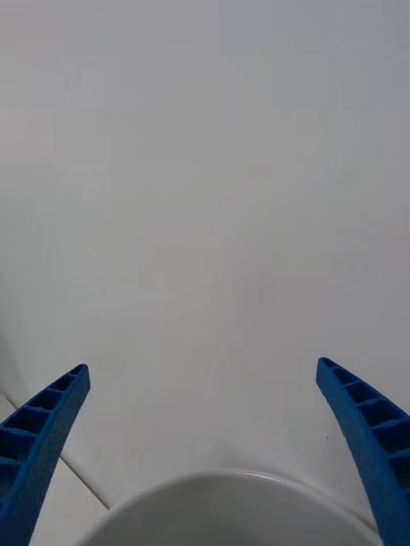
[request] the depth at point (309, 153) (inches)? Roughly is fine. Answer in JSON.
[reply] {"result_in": 7}
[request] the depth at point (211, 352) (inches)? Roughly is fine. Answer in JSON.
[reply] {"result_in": 10}
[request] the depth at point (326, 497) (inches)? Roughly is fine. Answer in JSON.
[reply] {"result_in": 8}
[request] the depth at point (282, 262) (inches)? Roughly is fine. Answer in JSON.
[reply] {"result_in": 8}
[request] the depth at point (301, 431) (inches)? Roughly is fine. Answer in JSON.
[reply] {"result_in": 8}
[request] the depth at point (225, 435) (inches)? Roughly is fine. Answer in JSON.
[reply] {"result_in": 10}
